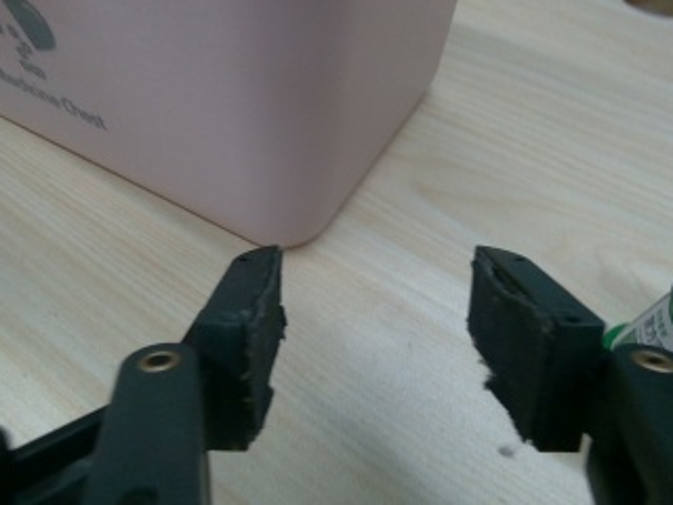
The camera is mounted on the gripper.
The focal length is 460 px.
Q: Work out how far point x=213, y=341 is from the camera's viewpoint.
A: About 6.9 centimeters.
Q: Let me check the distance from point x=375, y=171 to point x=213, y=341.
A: They're about 14.9 centimeters apart.
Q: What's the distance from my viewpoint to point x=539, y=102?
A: Roughly 24.4 centimeters.
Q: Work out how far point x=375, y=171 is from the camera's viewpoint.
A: Estimated at 20.5 centimeters.
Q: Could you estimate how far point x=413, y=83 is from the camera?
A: Roughly 20.5 centimeters from the viewpoint.
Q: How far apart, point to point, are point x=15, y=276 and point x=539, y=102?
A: Straight line: 25.3 centimeters.
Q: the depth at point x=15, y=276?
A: 15.9 centimeters, roughly.
